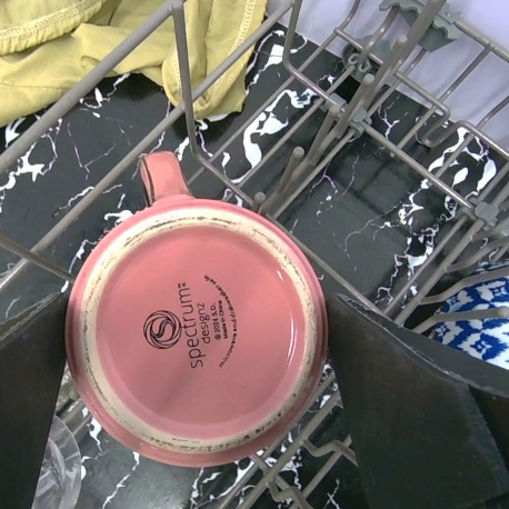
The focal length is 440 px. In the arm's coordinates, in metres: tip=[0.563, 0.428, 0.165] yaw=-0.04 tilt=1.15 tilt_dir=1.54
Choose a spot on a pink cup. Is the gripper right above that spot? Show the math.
Pink cup: pixel (195, 320)
Where the gripper would land: (196, 303)
Gap right in the image ≈ -0.001 m
Gap up in the image ≈ -0.007 m
Image right, in the arm's axes = (cos(yaw), sin(yaw)) = (cos(-0.04), sin(-0.04)) = (0.999, -0.040)
Image up, in the arm's axes = (-sin(yaw), cos(yaw)) = (0.040, 0.999)
Move = gap right * image right + gap up * image up = -0.001 * (0.999, -0.040) + (-0.007) * (0.040, 0.999) = (-0.001, -0.007) m
Goal = tip + move = (0.563, 0.428) + (-0.001, -0.007) = (0.562, 0.421) m
Distance to move = sqrt((-0.001)^2 + (-0.007)^2) = 0.007 m
Lined up (within 0.02 m)? 0.007 < 0.02, so yes
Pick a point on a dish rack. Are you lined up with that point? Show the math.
Dish rack: pixel (491, 226)
Where the gripper would land: (196, 303)
Gap right in the image ≈ 0.171 m
Gap up in the image ≈ 0.059 m
Image right, in the arm's axes = (cos(yaw), sin(yaw)) = (cos(-0.04), sin(-0.04)) = (0.999, -0.040)
Image up, in the arm's axes = (-sin(yaw), cos(yaw)) = (0.040, 0.999)
Move = gap right * image right + gap up * image up = 0.171 * (0.999, -0.040) + 0.059 * (0.040, 0.999) = (0.173, 0.052) m
Goal = tip + move = (0.563, 0.428) + (0.173, 0.052) = (0.736, 0.480) m
Distance to move = sqrt(0.173^2 + 0.052^2) = 0.181 m
Lined up (within 0.02 m)? 0.181 >= 0.02, so no
